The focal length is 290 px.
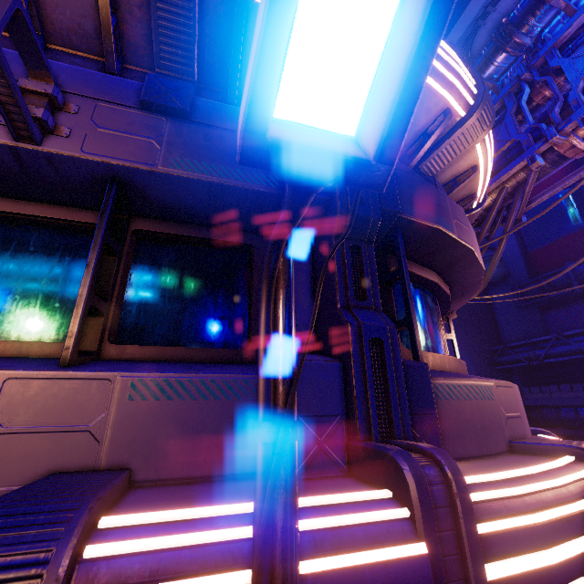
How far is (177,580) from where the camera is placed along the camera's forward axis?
1019mm

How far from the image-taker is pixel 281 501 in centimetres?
98

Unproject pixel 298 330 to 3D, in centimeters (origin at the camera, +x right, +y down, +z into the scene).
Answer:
(7, 37, 280)

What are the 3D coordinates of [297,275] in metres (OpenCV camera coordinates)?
(0.06, -0.17, 3.02)

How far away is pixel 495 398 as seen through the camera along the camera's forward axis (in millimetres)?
2895

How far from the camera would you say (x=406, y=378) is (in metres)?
2.31

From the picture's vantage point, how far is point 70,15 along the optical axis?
2.71 metres

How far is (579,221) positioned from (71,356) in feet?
134

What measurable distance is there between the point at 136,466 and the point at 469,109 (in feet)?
17.1

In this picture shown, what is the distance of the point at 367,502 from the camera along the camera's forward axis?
4.67 feet

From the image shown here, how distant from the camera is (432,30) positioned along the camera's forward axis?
590mm

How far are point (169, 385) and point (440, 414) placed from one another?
7.09ft

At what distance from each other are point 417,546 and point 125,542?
117cm

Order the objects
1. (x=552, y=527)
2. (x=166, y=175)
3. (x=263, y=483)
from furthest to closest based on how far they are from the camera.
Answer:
(x=166, y=175) → (x=552, y=527) → (x=263, y=483)

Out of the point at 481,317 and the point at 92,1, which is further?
the point at 481,317

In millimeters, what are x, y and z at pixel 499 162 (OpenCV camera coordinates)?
(5971, -3714, 8398)

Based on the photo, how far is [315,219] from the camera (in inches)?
116

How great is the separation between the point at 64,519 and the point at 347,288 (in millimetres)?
2076

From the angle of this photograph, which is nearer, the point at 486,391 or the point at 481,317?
the point at 486,391

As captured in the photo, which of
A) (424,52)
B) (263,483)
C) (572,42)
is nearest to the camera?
(424,52)

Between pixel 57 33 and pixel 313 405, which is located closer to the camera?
pixel 313 405

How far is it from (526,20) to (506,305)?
31.2m

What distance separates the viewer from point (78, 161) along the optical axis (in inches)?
94.5
